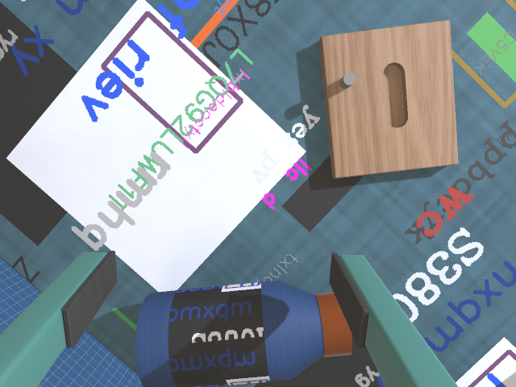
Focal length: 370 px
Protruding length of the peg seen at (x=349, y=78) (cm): 1.0
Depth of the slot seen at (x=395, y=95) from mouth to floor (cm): 0.5
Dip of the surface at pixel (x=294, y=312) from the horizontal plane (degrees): 51
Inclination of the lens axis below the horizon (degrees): 84
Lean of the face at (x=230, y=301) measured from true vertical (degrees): 27
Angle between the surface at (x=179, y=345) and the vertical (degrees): 72
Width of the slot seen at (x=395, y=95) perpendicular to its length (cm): 1.1
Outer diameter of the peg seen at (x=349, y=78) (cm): 0.6
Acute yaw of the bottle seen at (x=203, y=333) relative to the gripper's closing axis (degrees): 7
